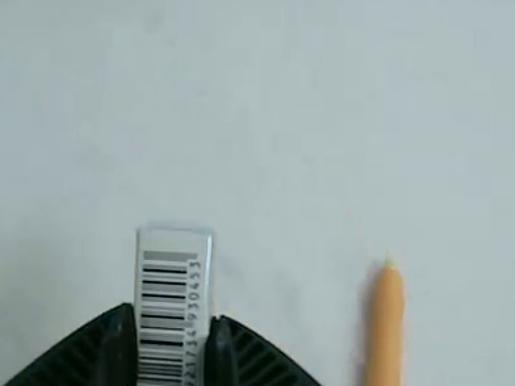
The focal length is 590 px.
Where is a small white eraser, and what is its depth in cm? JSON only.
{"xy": [172, 317], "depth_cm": 13.5}
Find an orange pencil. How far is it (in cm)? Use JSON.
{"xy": [384, 356], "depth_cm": 22.4}
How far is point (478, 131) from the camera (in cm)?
25.9
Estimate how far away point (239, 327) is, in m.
0.132
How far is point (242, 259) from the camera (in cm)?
24.1
